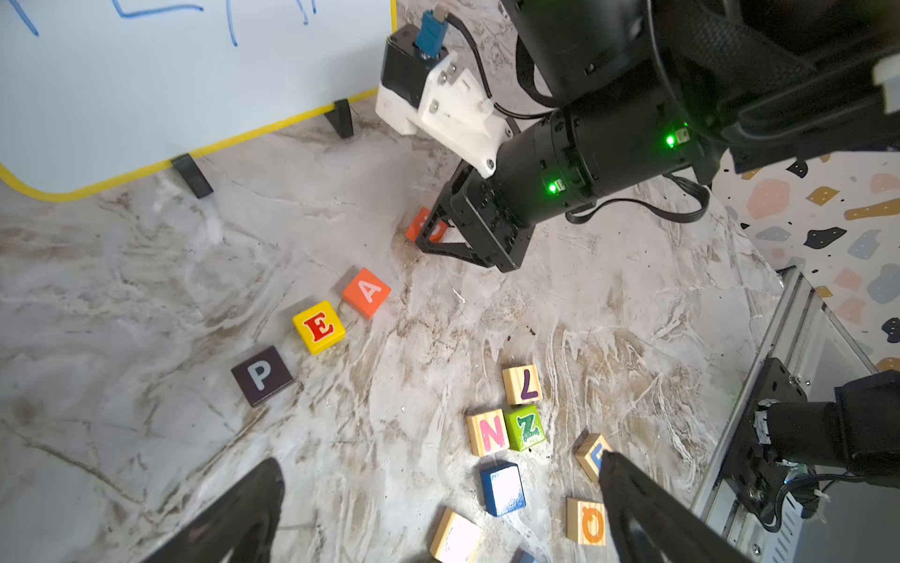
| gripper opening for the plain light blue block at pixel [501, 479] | 3.2cm |
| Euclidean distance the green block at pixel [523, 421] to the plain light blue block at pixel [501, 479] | 4.6cm |
